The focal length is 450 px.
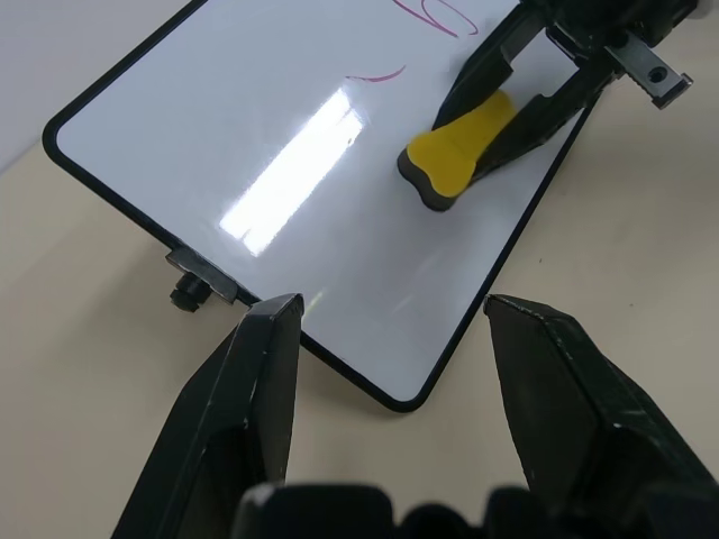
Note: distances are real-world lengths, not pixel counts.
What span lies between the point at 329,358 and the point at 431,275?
0.198 feet

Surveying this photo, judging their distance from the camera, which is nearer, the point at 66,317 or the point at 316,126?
the point at 316,126

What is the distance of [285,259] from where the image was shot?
0.185 metres

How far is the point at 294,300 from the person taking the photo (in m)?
0.103

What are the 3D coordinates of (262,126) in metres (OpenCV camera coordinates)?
(-0.043, -0.063, 0.192)

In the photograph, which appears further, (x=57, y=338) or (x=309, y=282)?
(x=57, y=338)

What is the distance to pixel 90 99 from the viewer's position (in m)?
0.171

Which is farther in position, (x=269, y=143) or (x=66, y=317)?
(x=66, y=317)

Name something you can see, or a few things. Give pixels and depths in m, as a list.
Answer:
- knob [189,293]: 0.166 m

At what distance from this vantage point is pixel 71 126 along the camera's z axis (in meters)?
0.166

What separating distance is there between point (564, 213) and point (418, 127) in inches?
3.47

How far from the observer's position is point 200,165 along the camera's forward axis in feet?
0.585

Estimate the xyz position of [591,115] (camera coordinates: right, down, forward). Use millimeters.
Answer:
(133, -90, 253)

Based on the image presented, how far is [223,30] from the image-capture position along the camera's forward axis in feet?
0.646

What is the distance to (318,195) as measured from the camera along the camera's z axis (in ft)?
0.641

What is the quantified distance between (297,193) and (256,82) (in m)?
0.054

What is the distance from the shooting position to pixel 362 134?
8.26 inches

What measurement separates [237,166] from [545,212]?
6.17 inches
